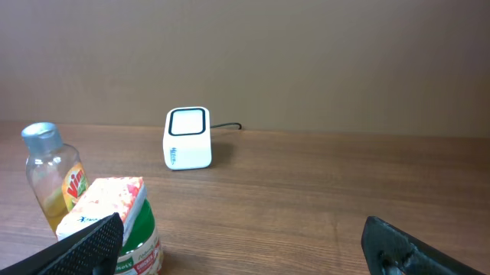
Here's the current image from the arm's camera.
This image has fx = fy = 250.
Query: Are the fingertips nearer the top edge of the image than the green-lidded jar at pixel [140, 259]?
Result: Yes.
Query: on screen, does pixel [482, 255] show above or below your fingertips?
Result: In the photo, pixel [482, 255] is below the fingertips.
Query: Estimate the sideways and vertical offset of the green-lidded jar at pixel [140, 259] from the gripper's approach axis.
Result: To line the gripper up with the green-lidded jar at pixel [140, 259] in its own frame, it should move 0.102 metres to the left and 0.141 metres down.
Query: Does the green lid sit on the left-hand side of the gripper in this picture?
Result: yes
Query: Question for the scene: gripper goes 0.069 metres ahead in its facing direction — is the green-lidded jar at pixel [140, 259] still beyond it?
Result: yes
